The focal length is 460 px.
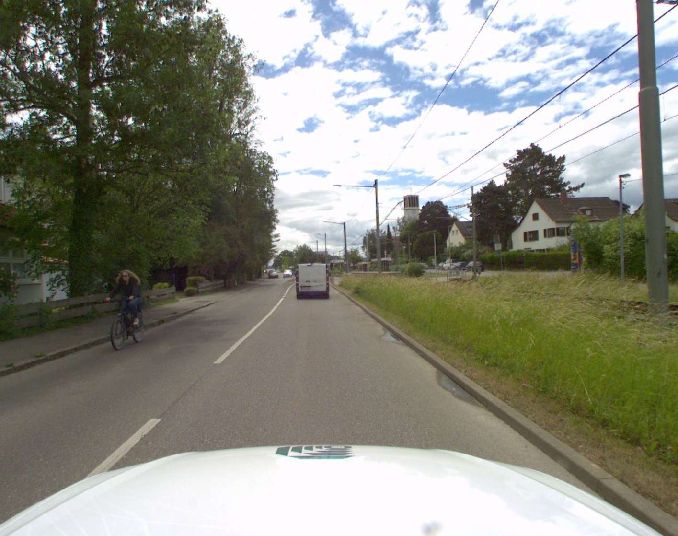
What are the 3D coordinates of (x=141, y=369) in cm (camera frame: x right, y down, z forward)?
(-325, 164, 740)

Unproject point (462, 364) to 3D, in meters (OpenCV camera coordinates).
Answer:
(1.81, 1.42, 7.09)

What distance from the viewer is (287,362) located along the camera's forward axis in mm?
7734

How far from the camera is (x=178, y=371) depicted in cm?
703

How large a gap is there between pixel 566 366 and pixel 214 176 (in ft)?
46.7

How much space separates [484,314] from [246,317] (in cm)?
908

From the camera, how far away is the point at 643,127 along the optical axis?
7.96 m

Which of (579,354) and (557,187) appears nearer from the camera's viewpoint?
(579,354)

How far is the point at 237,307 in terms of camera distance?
20.7 m

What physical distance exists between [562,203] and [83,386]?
71764 mm

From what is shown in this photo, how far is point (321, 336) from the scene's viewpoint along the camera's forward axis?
35.5 ft

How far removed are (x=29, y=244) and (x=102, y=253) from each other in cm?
279

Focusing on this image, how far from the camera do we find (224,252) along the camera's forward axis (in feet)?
119

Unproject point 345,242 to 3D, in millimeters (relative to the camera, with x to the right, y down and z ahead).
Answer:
(866, -4025, 75789)

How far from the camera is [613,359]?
5.07 m

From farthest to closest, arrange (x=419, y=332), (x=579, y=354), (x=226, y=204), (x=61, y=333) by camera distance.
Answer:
(x=226, y=204) > (x=61, y=333) > (x=419, y=332) > (x=579, y=354)

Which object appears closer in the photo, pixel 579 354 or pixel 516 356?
pixel 579 354

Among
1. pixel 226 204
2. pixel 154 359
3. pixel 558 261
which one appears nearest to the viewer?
pixel 154 359

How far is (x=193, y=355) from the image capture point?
28.1ft

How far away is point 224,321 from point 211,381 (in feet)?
27.8

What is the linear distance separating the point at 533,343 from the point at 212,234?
110ft

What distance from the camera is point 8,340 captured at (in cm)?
1064

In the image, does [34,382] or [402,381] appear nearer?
[402,381]
